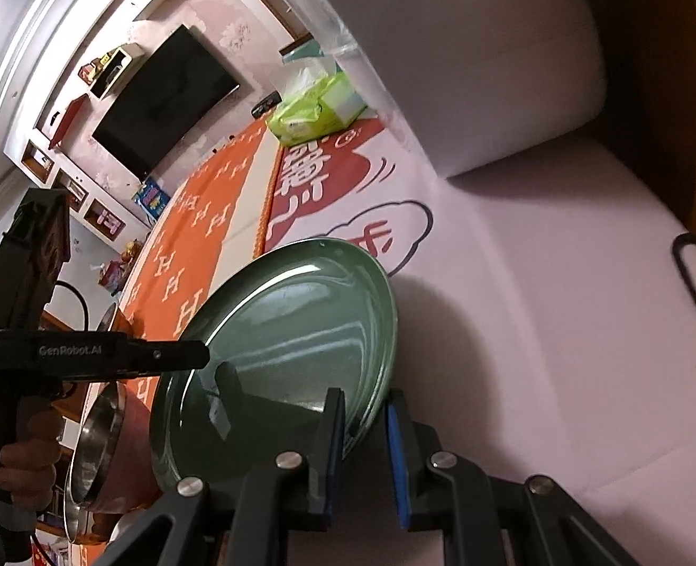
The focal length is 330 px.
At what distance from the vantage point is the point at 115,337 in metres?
0.12

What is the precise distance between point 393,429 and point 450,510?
3.5 cm

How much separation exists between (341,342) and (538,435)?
0.10 m

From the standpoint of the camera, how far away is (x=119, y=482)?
0.489 ft

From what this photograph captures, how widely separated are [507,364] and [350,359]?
71 millimetres

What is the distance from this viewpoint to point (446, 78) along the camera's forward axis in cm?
14.3

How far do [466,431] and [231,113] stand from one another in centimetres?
232.2

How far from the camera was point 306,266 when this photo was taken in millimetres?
200

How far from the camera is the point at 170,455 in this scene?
157mm

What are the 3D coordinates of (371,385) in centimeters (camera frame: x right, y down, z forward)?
(0.9, 3.9, 11.8)

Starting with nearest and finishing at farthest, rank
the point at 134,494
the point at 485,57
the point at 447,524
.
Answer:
the point at 447,524
the point at 485,57
the point at 134,494

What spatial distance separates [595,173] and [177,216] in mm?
772

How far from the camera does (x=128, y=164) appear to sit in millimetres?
1965

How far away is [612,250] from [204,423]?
0.25 m

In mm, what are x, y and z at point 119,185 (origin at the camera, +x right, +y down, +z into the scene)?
(-1897, -852, 2109)

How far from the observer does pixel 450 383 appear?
0.14 m

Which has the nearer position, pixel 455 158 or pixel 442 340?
pixel 442 340

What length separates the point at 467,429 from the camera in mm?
121

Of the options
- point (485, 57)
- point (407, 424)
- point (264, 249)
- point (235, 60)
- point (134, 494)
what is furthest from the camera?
point (235, 60)

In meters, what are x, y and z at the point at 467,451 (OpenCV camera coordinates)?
(0.050, 0.070, 0.115)

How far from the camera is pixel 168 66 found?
1508 millimetres

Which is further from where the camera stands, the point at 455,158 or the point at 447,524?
the point at 455,158

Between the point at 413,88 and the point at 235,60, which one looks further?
the point at 235,60
